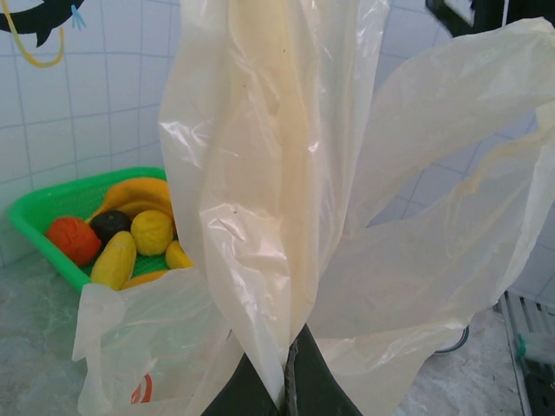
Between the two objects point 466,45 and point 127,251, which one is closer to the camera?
point 466,45

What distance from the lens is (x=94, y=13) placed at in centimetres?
50.5

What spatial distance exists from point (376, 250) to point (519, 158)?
0.064 metres

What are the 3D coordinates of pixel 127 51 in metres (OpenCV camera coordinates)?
(-0.256, -0.273, 0.581)

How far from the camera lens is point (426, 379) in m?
0.461

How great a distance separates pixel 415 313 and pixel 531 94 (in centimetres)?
9.3

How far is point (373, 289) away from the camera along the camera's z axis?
0.141 meters

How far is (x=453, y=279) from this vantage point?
5.36 inches

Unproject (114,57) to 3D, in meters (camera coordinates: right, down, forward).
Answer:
(-0.271, -0.253, 0.561)

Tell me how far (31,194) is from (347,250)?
525 mm

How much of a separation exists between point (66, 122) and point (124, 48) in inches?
6.35

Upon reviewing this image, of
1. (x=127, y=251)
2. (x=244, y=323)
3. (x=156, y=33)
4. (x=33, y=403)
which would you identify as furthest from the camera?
(x=156, y=33)

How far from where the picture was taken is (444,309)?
0.136 metres

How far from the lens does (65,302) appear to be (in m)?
0.460

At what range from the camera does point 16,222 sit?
0.438m

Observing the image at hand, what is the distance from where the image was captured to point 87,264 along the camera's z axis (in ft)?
1.658

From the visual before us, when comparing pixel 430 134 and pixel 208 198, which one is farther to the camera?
pixel 430 134

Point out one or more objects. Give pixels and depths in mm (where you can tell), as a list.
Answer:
- basket (39, 212): 491 mm
- film (277, 217)
